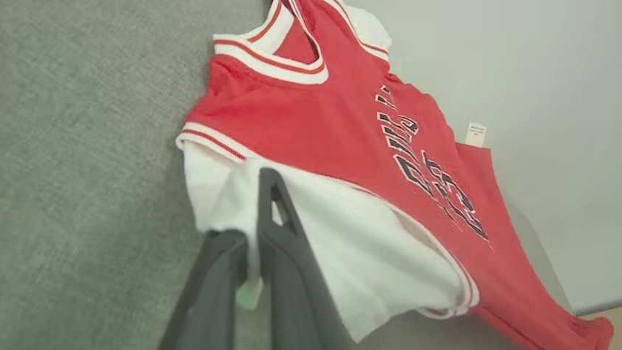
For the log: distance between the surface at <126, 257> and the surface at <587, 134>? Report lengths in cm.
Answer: Approx. 91.1 centimeters
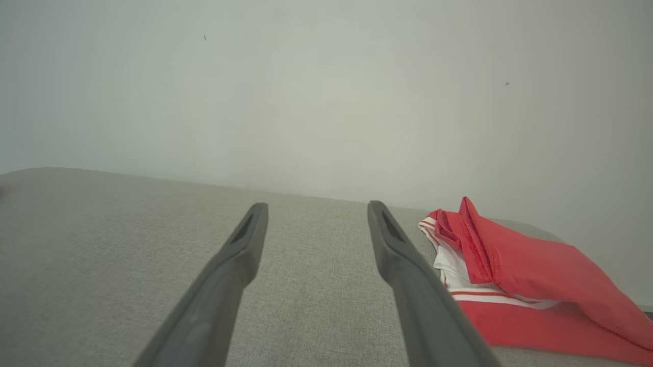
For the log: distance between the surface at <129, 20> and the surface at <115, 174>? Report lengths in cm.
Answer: Approx. 33.2 centimeters
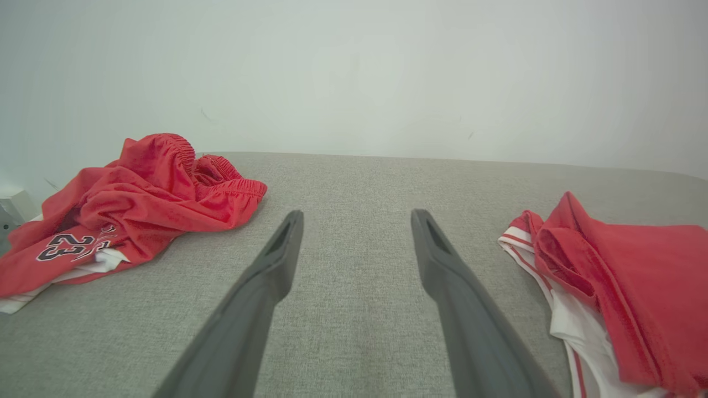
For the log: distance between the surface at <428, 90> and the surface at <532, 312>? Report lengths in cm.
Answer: Approx. 48.5 centimeters
